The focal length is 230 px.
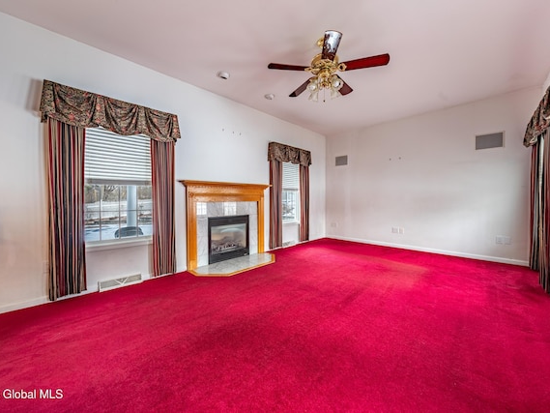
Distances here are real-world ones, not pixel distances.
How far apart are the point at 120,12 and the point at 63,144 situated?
1.53m

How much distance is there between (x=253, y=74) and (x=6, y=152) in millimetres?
3028

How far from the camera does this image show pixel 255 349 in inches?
70.8

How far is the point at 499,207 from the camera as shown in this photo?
13.8ft

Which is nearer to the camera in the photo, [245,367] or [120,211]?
[245,367]

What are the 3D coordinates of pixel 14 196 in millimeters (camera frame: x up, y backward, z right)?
(102, -2376, -2732)

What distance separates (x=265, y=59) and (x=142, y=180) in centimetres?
238

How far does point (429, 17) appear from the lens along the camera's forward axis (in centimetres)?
233

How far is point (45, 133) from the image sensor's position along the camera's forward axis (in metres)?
2.52

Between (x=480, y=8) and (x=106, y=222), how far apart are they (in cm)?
481

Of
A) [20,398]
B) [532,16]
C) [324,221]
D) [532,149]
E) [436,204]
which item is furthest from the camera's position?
[324,221]

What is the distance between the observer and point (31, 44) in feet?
8.03

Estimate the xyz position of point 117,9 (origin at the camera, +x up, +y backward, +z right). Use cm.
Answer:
(196, -226, -156)

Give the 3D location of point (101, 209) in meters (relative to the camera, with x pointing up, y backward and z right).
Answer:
(-0.04, -3.02, -2.30)

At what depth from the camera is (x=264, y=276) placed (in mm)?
3453

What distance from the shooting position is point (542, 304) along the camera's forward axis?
8.28ft

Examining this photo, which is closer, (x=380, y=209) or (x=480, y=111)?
(x=480, y=111)

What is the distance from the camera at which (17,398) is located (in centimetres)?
135

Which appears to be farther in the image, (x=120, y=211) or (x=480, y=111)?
(x=480, y=111)

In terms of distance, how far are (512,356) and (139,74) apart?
4.96 metres

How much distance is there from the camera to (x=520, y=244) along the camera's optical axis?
13.1 ft

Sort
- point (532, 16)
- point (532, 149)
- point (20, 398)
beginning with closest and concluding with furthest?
point (20, 398)
point (532, 16)
point (532, 149)

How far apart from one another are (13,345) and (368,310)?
314cm
